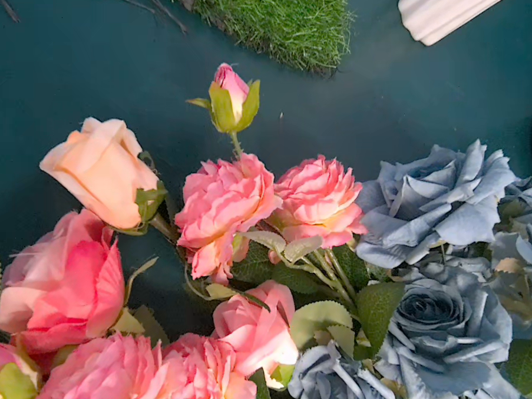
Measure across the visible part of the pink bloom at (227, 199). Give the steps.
True size ≈ 6.0 cm
Opposite edges: (190, 254), (256, 157)
Size in the image = sqrt((256 - 190)^2 + (254 - 157)^2) = 117 px
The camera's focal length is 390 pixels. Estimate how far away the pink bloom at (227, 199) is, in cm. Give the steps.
Distance from the camera = focal length * true size / size in the image = 390 * 6.0 / 117 = 20.0 cm
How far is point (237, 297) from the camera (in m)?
0.23
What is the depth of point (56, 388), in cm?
16.9
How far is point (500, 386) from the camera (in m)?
0.21
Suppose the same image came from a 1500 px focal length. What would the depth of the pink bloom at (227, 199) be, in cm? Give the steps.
Distance from the camera = focal length * true size / size in the image = 1500 * 6.0 / 117 = 76.9 cm
